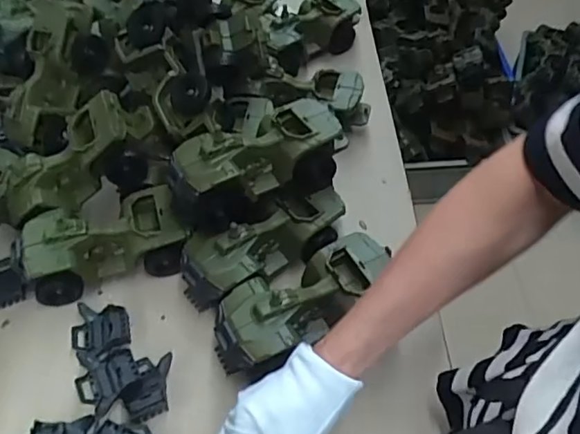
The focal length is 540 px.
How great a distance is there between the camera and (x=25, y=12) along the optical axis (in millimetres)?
693

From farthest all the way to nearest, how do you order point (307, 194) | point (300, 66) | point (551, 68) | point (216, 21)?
1. point (551, 68)
2. point (300, 66)
3. point (216, 21)
4. point (307, 194)

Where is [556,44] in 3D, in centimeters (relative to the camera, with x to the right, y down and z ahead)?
(72.8, -47.1, 148.2)

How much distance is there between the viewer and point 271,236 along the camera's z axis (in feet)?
1.88

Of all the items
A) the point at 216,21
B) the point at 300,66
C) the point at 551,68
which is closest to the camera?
the point at 216,21

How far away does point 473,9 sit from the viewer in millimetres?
1631

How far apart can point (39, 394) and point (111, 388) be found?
7.6 centimetres

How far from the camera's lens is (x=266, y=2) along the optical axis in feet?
2.68

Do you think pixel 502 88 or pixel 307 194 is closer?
pixel 307 194

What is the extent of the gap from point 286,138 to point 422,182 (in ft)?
3.13

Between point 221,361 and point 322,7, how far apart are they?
1.762ft

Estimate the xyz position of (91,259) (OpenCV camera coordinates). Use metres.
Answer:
(-0.208, 0.045, 0.570)

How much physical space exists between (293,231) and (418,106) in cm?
91.5

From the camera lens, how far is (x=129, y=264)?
1.871 feet

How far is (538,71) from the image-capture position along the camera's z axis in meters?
1.47

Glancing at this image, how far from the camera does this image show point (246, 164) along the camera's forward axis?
0.55 meters

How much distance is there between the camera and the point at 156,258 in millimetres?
590

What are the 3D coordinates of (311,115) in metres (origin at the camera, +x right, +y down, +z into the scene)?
(0.023, -0.107, 0.573)

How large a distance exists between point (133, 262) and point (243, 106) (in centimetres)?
24.4

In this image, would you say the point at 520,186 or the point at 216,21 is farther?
the point at 216,21

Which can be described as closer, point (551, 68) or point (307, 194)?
point (307, 194)

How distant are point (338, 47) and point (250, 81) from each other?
0.21 metres

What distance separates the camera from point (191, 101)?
0.58 meters
